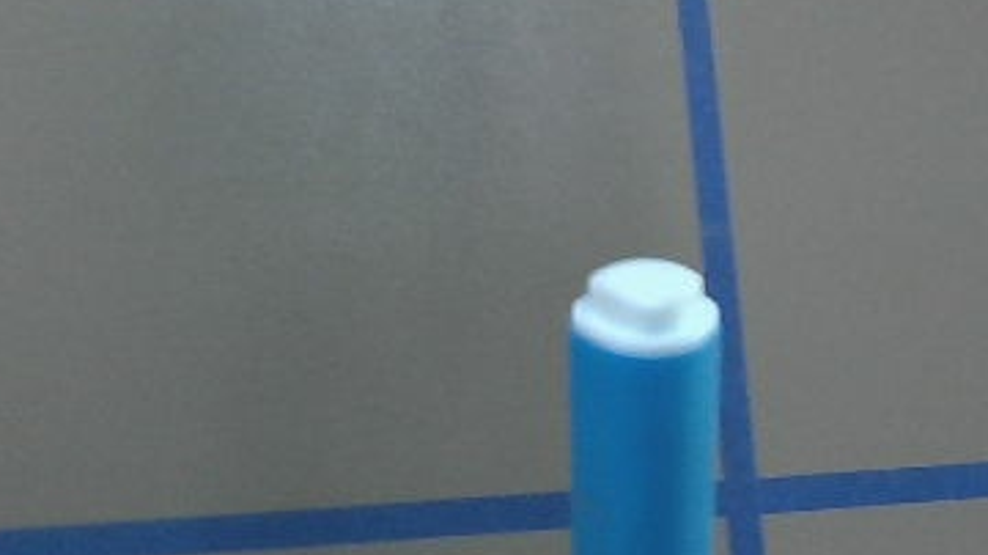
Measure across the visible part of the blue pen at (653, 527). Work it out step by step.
Physical size: about 1.5 cm
Edge pixels: (572, 527), (712, 527)
Apparent size = 712 - 572 = 140 px
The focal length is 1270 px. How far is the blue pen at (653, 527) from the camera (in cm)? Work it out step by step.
Depth = focal length * physical size / apparent size = 1270 * 1.5 / 140 = 13.6 cm
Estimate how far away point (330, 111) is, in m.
0.391
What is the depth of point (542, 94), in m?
0.399
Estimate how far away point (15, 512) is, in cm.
34.6
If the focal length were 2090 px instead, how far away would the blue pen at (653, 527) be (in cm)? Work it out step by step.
Depth = focal length * physical size / apparent size = 2090 * 1.5 / 140 = 22.4 cm
